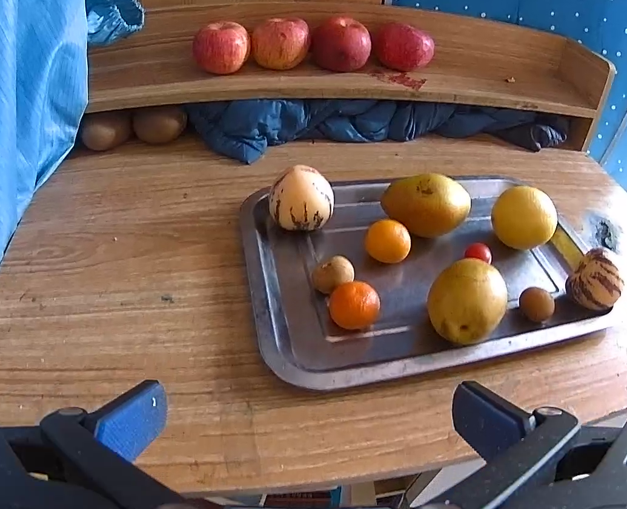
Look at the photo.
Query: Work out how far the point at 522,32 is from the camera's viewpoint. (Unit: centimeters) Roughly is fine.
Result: Roughly 52 cm from the viewpoint.
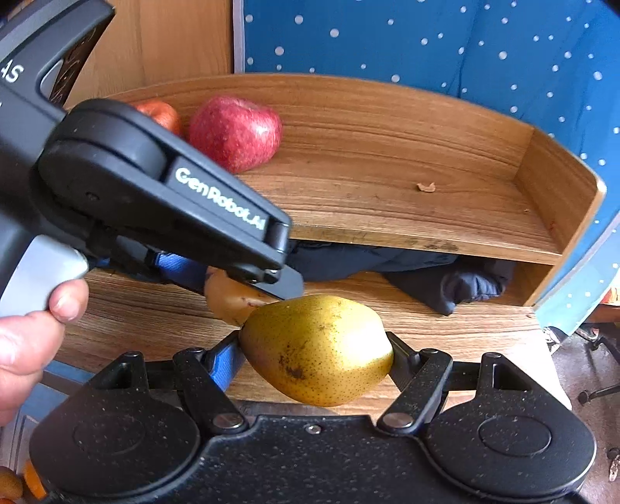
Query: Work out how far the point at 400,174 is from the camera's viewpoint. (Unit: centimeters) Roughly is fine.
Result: Roughly 22 cm from the viewpoint.
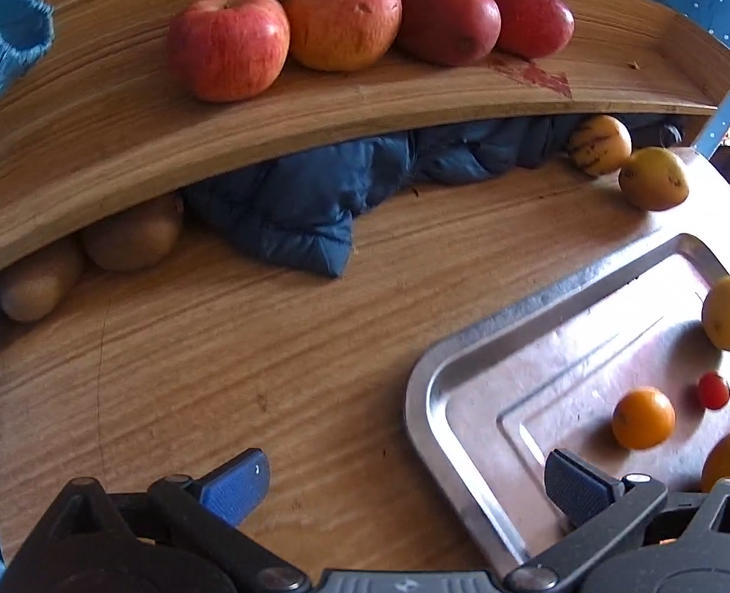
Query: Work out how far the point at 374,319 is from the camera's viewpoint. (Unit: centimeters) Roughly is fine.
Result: Roughly 22 cm from the viewpoint.
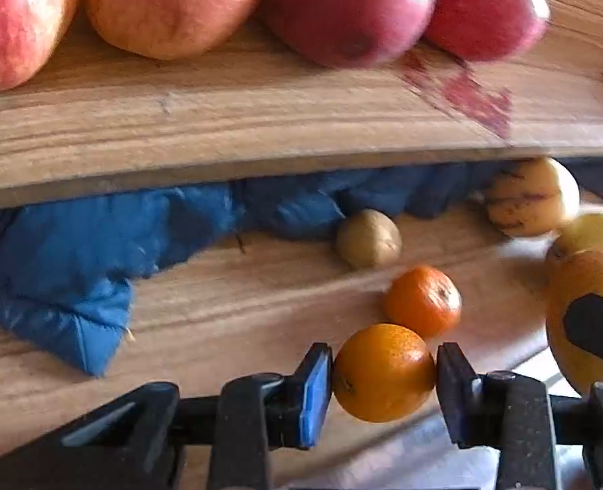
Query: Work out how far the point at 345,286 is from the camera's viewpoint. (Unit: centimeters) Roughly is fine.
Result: Roughly 23 cm from the viewpoint.
